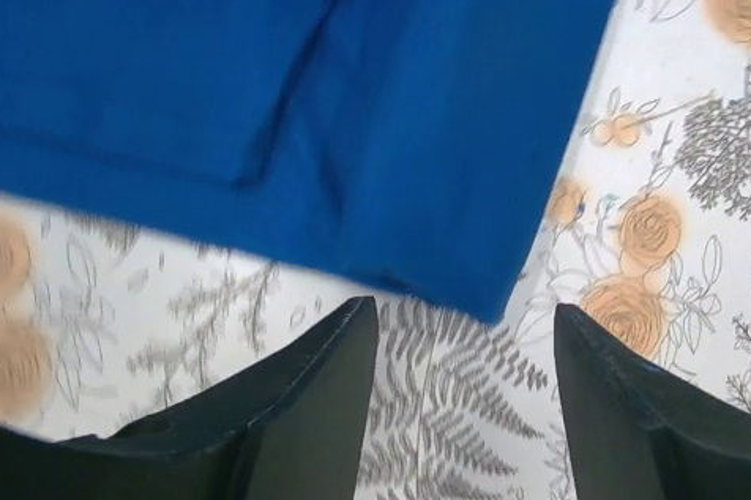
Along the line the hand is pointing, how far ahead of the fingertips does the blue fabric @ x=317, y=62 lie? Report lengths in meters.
0.109 m along the approach axis.

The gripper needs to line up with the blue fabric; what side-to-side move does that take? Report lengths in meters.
About 0.054 m left.

